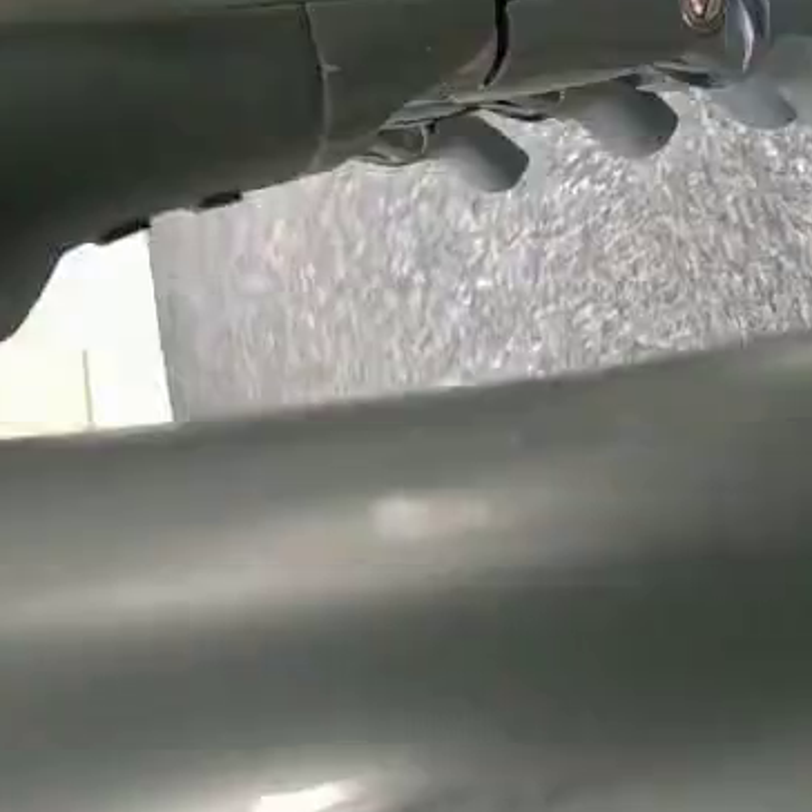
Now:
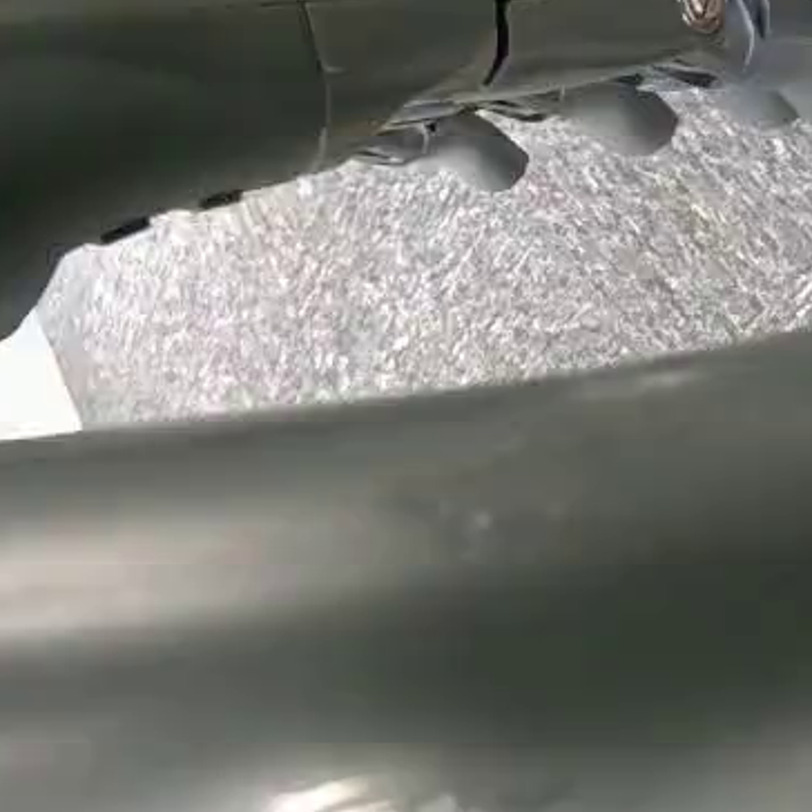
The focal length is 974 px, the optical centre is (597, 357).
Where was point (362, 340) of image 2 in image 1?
[429, 269]
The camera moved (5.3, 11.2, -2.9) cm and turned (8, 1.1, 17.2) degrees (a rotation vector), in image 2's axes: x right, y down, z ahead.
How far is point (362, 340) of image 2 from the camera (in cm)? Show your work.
Match in image 1: (429, 269)
Lens distortion: small
Without the rotation = (429, 269) rotated by (-8, -1.1, -17.2) degrees = (412, 460)
Parallax in y = 460 - 340 = 120 px
Pixels from centre = 460 - 357 = 103 px
Depth = (focal length · move down - pixels from centre · move ahead) / parallax = (974 · 11.2 - 103 · (-2.9)) / 120 = (10908.8 - (-298.7)) / 120 = 11207.5 / 120 = 93.4 cm
